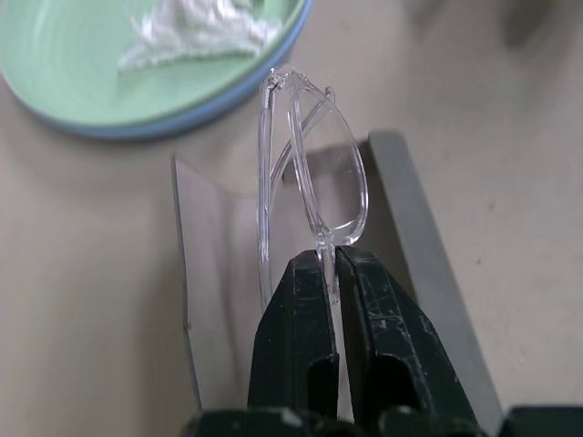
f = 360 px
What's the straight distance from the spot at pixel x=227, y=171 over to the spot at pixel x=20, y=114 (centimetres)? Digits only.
14.1

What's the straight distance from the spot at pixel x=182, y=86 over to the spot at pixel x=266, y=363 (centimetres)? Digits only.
18.3

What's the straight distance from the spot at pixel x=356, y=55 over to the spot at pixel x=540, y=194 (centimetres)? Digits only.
12.0

